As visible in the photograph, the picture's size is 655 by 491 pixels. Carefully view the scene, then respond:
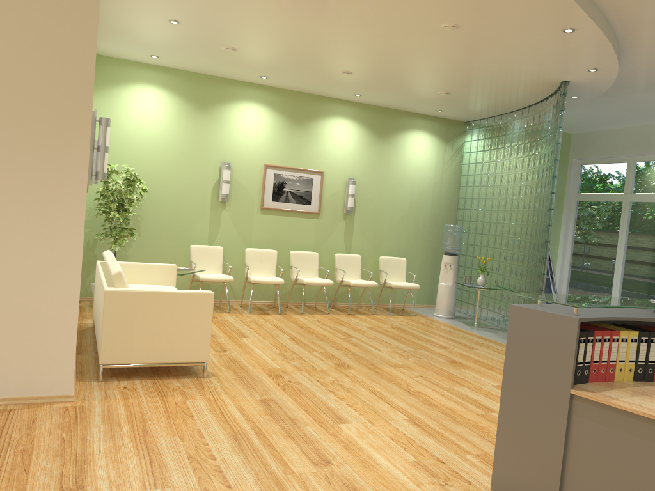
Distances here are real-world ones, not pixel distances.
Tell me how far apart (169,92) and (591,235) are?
313 inches

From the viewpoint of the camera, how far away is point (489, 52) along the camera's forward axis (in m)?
6.02

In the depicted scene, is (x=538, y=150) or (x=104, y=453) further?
(x=538, y=150)

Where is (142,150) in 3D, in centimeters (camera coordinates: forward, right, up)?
(795, -259, 133)

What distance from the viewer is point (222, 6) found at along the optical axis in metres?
5.36

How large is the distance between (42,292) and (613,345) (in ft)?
11.9

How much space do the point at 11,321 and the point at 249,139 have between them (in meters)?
5.26

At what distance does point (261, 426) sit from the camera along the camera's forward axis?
12.8 ft

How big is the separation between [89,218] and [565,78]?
637 cm

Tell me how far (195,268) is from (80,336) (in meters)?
2.20

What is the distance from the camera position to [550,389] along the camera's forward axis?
297cm

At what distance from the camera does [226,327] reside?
6.93m

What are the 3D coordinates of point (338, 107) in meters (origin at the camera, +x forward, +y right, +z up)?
(9.09, 0.17, 2.21)

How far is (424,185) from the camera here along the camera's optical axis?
388 inches

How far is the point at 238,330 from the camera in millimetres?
6817

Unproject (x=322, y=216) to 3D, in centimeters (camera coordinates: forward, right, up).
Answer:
(914, -8, 47)

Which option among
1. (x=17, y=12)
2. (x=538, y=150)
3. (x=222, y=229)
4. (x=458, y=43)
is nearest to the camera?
(x=17, y=12)

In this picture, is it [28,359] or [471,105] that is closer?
[28,359]

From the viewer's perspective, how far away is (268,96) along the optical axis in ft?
28.3

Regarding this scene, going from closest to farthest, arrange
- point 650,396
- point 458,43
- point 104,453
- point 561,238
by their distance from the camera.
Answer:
point 650,396 < point 104,453 < point 458,43 < point 561,238

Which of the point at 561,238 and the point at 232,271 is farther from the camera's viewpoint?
the point at 561,238

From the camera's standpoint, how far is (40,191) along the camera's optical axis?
12.6 ft

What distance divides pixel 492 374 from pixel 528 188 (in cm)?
337
